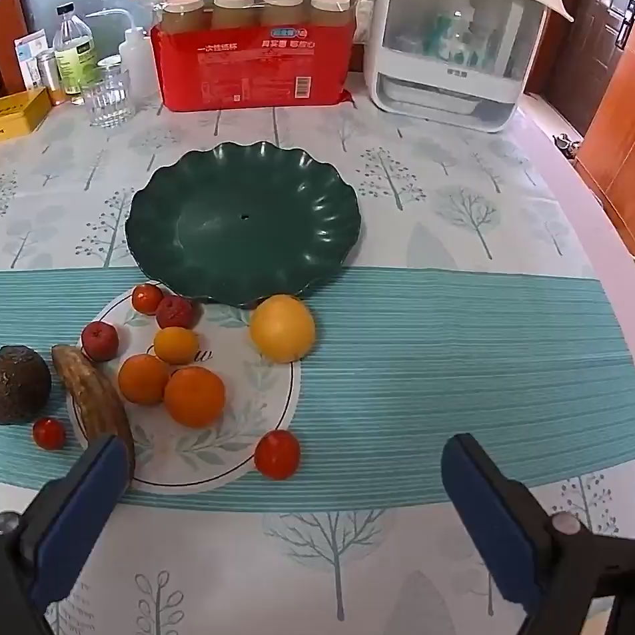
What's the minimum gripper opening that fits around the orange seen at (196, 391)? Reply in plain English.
The estimated width of the orange seen at (196, 391) is 45 millimeters.
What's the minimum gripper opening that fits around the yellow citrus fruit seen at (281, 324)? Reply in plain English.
The estimated width of the yellow citrus fruit seen at (281, 324) is 49 millimeters.
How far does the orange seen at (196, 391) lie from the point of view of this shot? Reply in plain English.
The camera depth at the orange seen at (196, 391) is 288 millimeters.
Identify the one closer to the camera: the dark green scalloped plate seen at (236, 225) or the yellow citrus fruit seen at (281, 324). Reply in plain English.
Of the dark green scalloped plate seen at (236, 225) and the yellow citrus fruit seen at (281, 324), nearest the camera position is the yellow citrus fruit.
